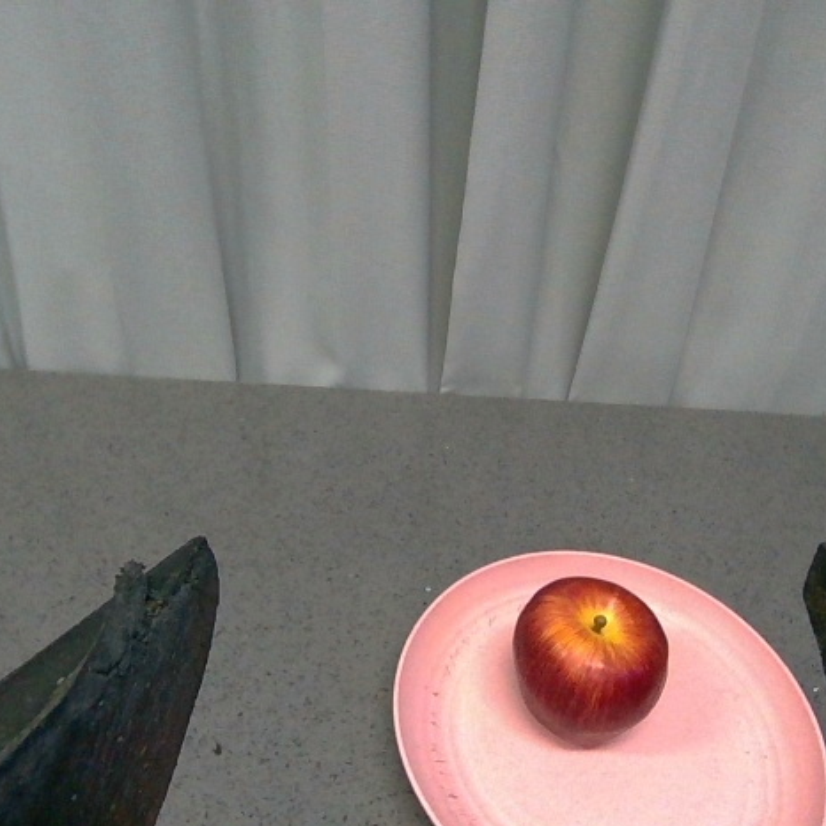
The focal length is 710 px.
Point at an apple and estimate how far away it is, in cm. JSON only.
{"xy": [589, 642], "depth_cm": 35.5}
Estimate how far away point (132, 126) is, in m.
0.56
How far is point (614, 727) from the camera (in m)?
0.35
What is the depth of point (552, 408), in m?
0.69
